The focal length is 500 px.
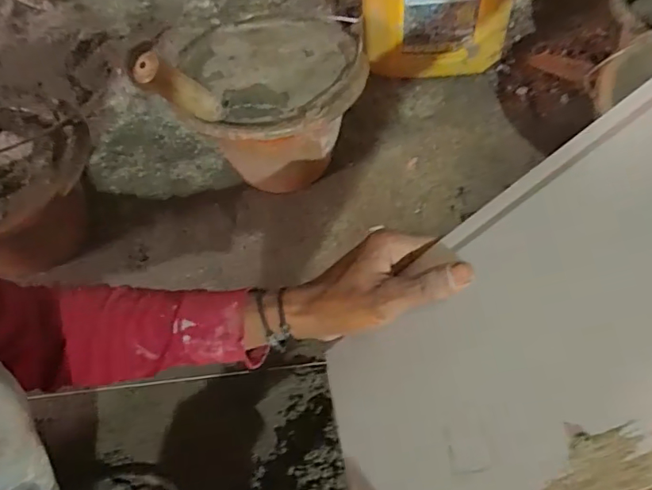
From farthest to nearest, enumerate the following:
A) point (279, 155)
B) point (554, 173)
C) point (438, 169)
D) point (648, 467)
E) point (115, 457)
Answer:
point (438, 169), point (279, 155), point (115, 457), point (554, 173), point (648, 467)

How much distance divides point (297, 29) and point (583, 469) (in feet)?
2.189

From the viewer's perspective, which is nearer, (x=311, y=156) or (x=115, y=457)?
(x=115, y=457)

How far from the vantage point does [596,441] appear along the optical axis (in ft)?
0.784

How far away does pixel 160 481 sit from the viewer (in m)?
0.558

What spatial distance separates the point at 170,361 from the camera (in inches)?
15.73

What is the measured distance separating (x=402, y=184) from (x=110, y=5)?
29.23 inches

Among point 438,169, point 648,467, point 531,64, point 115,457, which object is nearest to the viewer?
point 648,467

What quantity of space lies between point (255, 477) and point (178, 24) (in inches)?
34.20

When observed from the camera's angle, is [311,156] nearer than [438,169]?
Yes

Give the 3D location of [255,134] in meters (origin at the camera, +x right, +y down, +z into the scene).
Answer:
(-0.084, -0.133, 0.606)

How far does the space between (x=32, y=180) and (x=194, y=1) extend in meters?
0.611

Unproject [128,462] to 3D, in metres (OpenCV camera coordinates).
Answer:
(-0.229, 0.253, 0.581)

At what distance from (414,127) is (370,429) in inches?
23.25

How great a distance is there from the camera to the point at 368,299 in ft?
1.162

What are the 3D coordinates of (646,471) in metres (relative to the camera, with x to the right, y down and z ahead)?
(0.143, 0.101, 0.219)

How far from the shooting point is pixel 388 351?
0.372m

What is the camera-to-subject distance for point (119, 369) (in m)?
0.408

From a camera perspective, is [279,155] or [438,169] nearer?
[279,155]

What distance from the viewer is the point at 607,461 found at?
0.232 metres

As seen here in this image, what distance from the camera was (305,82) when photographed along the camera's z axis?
0.685 m

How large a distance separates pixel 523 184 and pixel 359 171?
457 millimetres

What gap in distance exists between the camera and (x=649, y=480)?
8.55 inches
